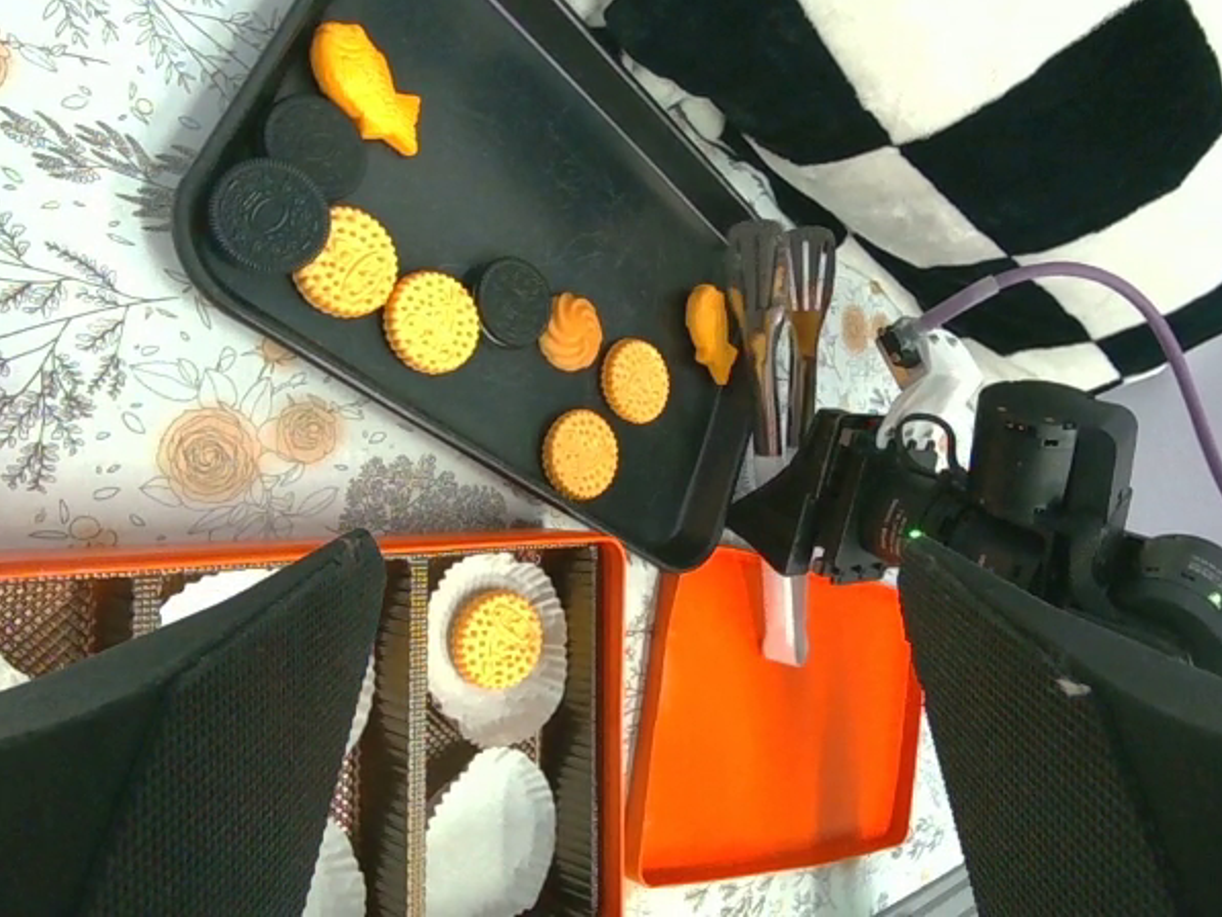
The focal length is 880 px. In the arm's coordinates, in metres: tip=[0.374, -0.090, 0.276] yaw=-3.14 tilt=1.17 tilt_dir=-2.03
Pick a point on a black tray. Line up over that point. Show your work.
Black tray: pixel (602, 160)
Spot straight below the gripper: (141, 529)
Error right in the picture ≈ 0.227 m
Error up in the picture ≈ 0.212 m
Picture right, in the arm's axes = (cos(yaw), sin(yaw)) = (cos(-3.14), sin(-3.14)) = (-1.000, -0.002)
Picture up, in the arm's axes = (-sin(yaw), cos(yaw)) = (0.002, -1.000)
Move = error right × picture right + error up × picture up = 0.227 × (-1.000, -0.002) + 0.212 × (0.002, -1.000) = (-0.227, -0.212) m
New position = tip + move = (0.374, -0.090) + (-0.227, -0.212) = (0.147, -0.302) m
Distance to move = √((-0.227)² + (-0.212)²) = 0.311 m
Lined up before the move (within 0.02 m)? 0.311 ≥ 0.02, so no
